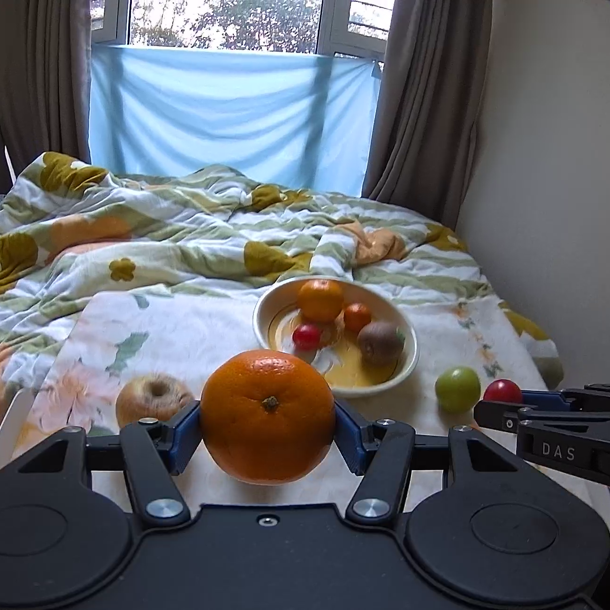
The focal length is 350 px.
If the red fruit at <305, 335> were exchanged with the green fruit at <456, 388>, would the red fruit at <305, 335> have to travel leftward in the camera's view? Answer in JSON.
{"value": "no"}

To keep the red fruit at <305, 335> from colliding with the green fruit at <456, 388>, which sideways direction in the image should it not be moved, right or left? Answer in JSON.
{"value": "right"}

